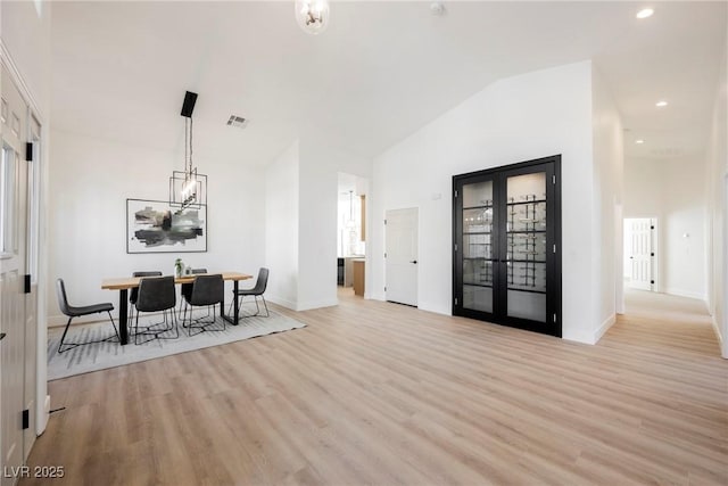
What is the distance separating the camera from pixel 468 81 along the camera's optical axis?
5.00m

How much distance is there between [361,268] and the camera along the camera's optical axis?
8172 millimetres

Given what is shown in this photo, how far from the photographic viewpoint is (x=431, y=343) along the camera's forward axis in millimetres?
4129

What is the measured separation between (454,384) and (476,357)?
801 mm

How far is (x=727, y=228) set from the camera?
3520mm

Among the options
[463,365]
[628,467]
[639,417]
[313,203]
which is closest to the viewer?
[628,467]

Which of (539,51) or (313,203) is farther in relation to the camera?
(313,203)

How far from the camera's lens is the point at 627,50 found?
386 cm

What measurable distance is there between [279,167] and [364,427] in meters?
5.69

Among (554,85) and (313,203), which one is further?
(313,203)

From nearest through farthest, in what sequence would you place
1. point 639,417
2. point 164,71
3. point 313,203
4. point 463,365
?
point 639,417 → point 463,365 → point 164,71 → point 313,203

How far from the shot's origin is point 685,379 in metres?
3.04

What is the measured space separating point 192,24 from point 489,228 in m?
4.90

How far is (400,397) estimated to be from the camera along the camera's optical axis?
2678mm

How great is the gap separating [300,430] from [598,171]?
498 cm

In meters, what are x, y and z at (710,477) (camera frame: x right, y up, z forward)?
(1.97, -1.33, 1.77)

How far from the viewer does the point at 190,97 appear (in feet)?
14.9

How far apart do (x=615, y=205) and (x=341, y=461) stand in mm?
6353

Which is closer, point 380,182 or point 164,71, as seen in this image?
point 164,71

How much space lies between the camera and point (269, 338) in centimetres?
435

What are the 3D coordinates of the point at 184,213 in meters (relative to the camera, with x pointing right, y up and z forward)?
(-3.60, 0.59, 6.23)

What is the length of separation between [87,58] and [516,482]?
18.7 ft

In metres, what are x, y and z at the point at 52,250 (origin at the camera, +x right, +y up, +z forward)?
(-4.89, -0.13, 4.88)
